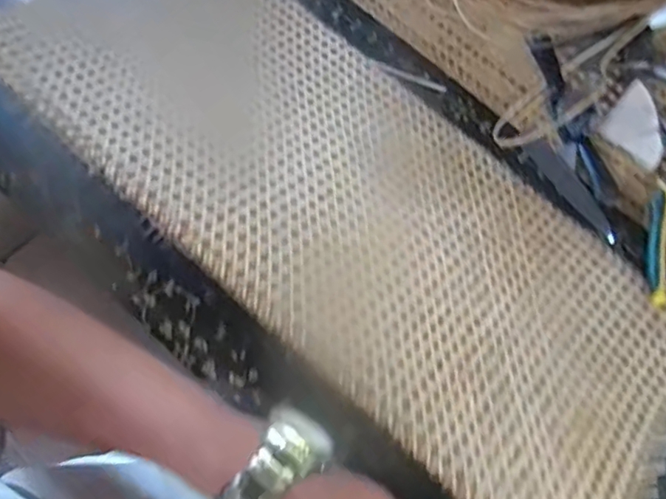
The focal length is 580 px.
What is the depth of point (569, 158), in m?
0.57
